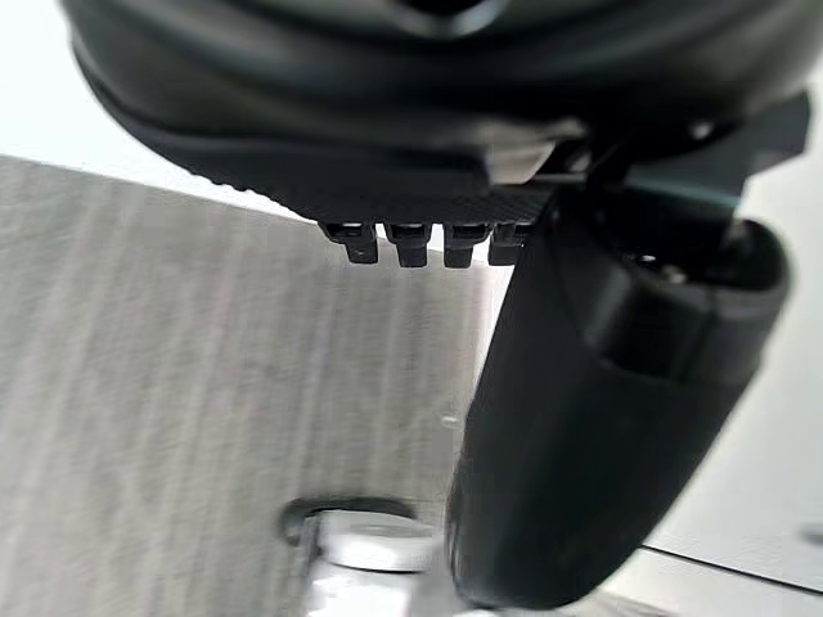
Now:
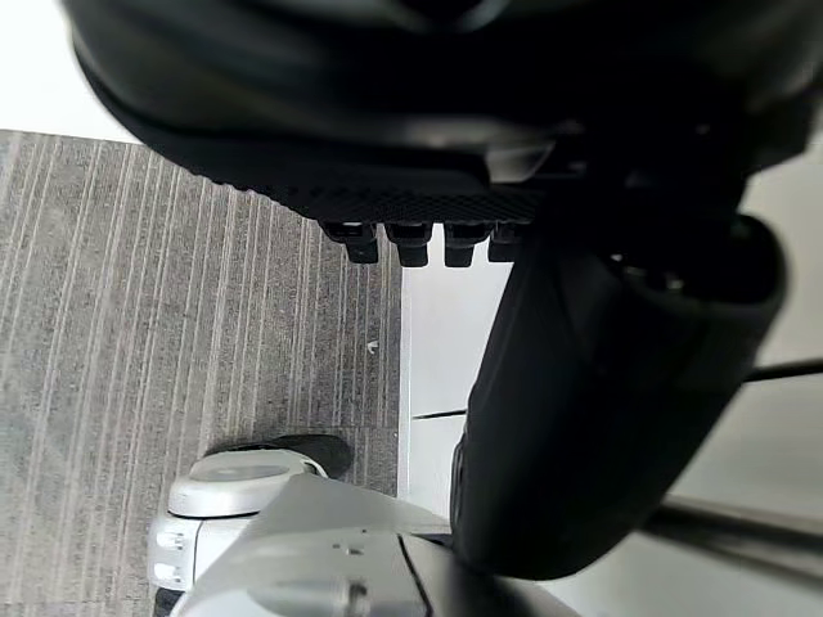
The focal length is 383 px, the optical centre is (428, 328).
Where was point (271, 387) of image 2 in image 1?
[353, 456]
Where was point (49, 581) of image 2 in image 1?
out of view
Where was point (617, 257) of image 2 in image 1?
on the gripper
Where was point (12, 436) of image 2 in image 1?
[97, 494]
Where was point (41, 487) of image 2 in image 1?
[122, 550]
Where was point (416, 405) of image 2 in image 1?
hidden
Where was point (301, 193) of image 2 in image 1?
on the gripper
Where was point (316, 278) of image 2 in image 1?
[402, 349]
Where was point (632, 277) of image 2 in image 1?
on the gripper
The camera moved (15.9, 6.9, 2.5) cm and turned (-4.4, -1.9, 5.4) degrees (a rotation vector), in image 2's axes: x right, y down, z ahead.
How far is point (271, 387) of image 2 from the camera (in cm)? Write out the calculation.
Match in image 1: (353, 456)
Lens distortion: small
Without the rotation = (353, 456) rotated by (4.4, 1.9, -5.4) degrees = (378, 429)
Disparity in x = 378 − 271 = 107 px
Pixels from centre = 378 − 428 = -50 px
Depth = (focal length × move right − pixels from centre × move ahead) / disparity = (383 × 15.9 − (-50) × 2.5) / 107 = (6089.7 − (-125)) / 107 = 6214.7 / 107 = 58.1 cm
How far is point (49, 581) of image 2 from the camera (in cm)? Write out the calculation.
Match in image 1: out of view, so can't triangulate
Depth ≈ 46.2 cm
